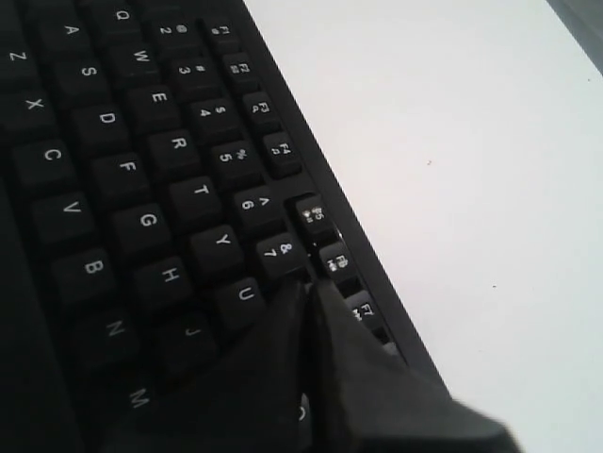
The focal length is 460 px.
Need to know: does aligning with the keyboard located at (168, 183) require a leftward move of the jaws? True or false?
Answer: True.
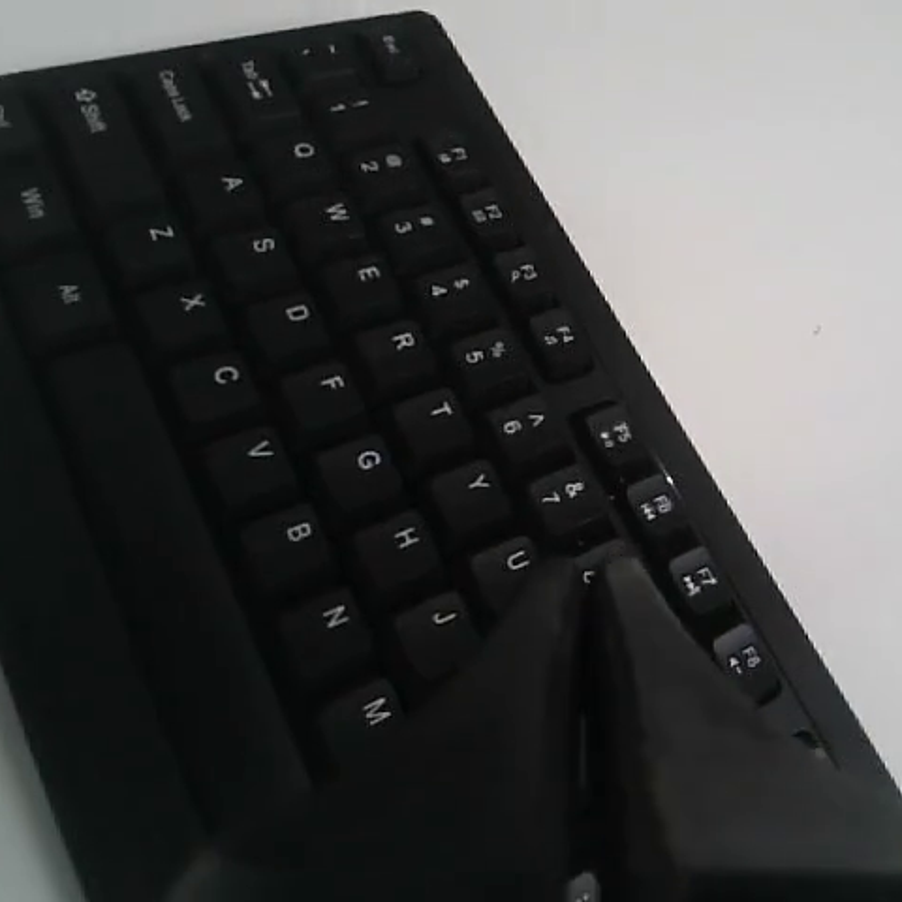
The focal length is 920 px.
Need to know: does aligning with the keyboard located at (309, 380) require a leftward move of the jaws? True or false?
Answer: True.
